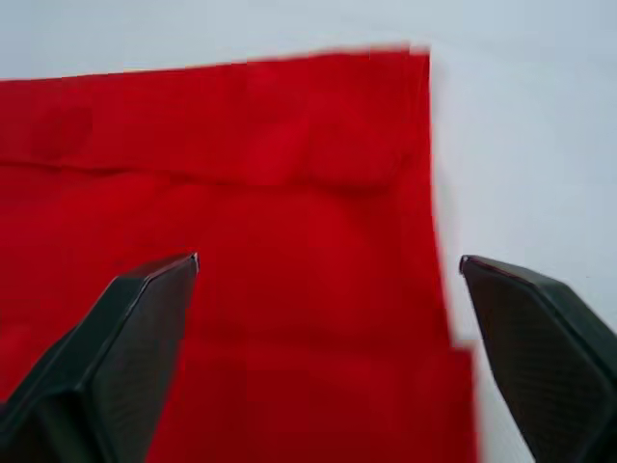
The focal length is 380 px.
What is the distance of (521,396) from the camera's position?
0.245 ft

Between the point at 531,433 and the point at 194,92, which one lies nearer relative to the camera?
the point at 531,433

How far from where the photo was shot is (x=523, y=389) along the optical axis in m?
0.074

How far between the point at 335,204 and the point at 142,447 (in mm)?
115

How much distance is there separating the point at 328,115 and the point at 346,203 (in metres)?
0.052

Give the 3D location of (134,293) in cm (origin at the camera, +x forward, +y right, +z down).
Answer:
(6.8, -3.1, 1.2)

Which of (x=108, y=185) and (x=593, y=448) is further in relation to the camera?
(x=108, y=185)

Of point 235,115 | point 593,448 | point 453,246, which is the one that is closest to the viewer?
point 593,448

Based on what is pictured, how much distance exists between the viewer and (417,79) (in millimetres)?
186

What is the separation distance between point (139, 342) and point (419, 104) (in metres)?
0.163

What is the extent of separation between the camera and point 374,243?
149mm

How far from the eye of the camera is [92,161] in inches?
8.29

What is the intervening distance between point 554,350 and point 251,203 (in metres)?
0.131

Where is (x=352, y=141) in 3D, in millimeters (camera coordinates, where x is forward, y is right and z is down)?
(176, 20, -41)

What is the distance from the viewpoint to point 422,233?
5.87 inches

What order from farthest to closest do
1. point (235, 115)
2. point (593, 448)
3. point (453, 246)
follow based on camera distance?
1. point (235, 115)
2. point (453, 246)
3. point (593, 448)

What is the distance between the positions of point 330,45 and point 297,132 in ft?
0.241

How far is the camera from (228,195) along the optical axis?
17.7cm

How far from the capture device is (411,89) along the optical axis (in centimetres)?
18.4

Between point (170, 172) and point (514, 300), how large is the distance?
17.0 cm

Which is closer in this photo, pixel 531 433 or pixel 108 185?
pixel 531 433

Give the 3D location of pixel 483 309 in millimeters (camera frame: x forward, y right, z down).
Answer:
(90, 42, 19)

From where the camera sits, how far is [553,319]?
0.065 metres
